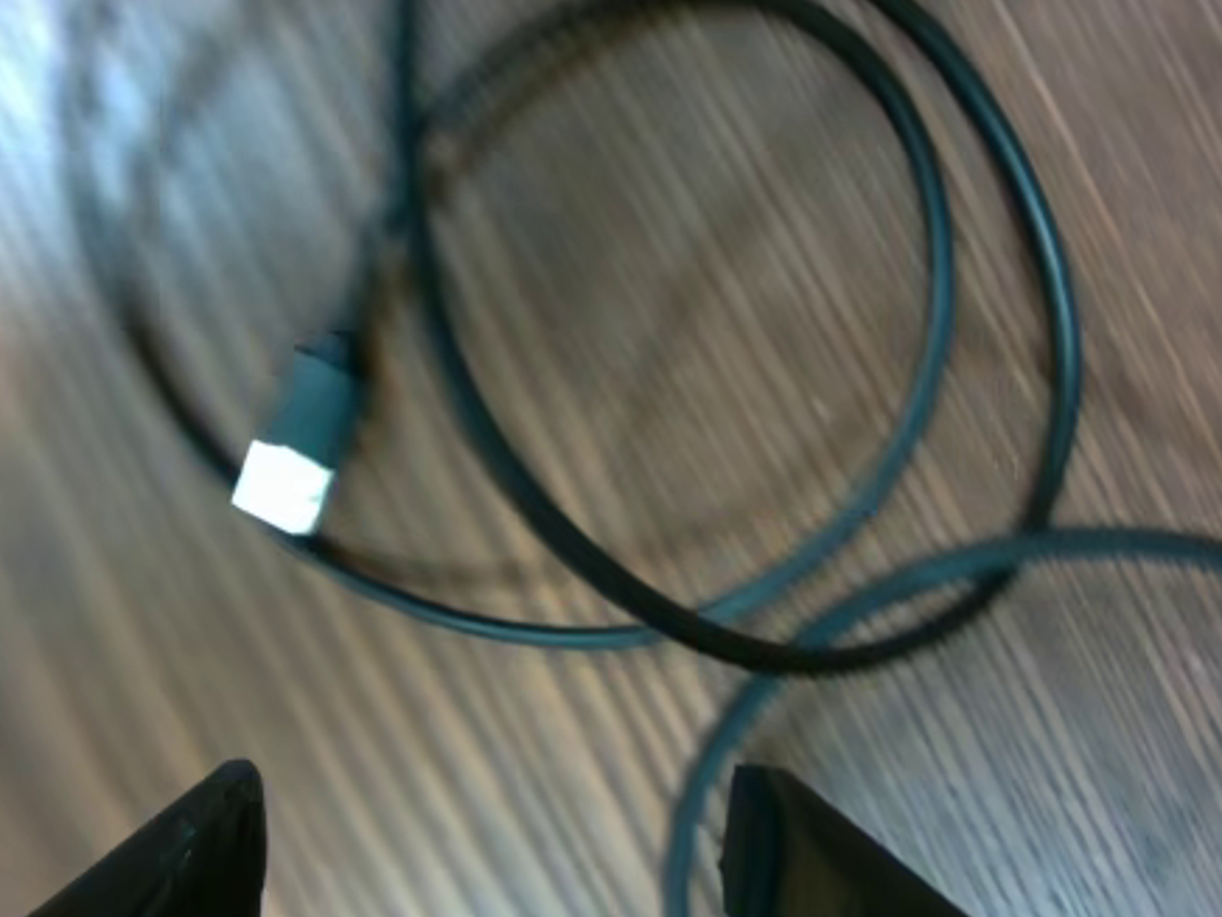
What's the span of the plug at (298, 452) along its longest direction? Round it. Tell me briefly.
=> Best guess, 4 cm.
